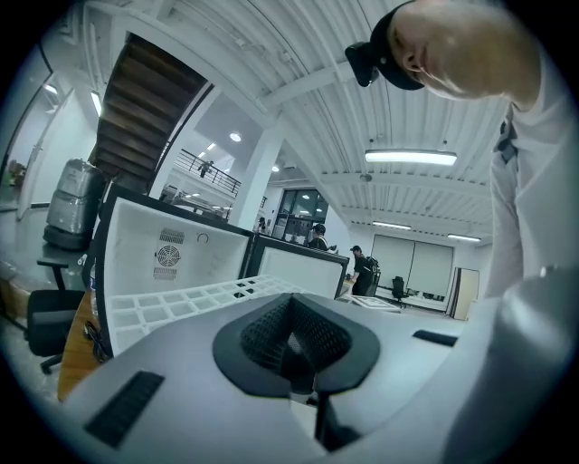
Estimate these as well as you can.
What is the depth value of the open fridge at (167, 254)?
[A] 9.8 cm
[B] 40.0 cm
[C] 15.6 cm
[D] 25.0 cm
B
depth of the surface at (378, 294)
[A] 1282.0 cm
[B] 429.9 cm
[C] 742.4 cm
B
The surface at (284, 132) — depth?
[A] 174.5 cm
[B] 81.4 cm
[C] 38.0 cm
A
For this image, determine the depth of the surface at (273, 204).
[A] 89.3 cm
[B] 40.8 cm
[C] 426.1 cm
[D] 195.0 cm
C
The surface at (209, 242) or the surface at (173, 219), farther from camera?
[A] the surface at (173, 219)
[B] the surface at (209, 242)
B
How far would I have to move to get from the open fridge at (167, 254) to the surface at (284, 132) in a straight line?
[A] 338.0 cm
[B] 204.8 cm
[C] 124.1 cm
B
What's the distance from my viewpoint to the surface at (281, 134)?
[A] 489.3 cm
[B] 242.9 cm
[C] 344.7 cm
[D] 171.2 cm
D
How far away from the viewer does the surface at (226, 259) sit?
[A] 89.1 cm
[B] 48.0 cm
B
